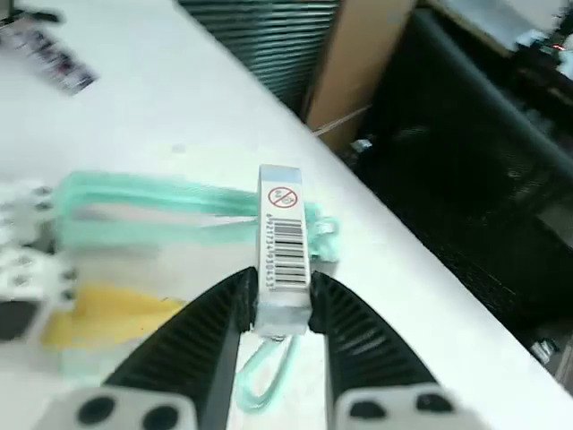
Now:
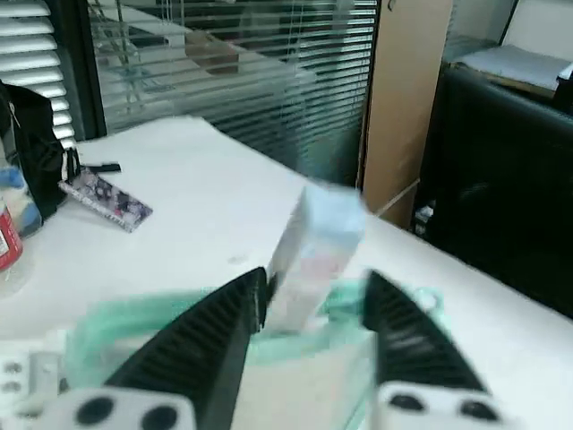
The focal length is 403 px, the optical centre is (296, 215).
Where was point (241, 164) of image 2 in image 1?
[197, 49]
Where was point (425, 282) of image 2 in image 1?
[345, 206]
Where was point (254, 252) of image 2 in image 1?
[199, 146]
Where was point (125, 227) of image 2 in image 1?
[67, 89]
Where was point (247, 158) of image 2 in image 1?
[204, 44]
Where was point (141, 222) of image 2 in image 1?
[83, 86]
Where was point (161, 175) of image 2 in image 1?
[109, 40]
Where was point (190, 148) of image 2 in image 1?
[144, 16]
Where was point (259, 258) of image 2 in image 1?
[201, 153]
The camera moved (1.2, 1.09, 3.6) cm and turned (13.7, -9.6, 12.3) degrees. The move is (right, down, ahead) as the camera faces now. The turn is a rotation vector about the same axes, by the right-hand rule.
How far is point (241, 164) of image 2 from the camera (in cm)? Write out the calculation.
Same point in image 1: (197, 49)
Lens distortion: small
Corrected for the turn = (197, 49) rotated by (-13.7, 9.6, -12.3) degrees = (250, 171)
Parallax in x = 250 - 241 = 9 px, too small to triangulate
Depth by eye ~ 67.5 cm
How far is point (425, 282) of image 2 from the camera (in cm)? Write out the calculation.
Same point in image 1: (345, 206)
Lens distortion: small
Corrected for the turn = (345, 206) rotated by (-13.7, 9.6, -12.3) degrees = (425, 286)
Parallax in y = 286 - 282 = 4 px, too small to triangulate
Depth by eye ~ 48.6 cm
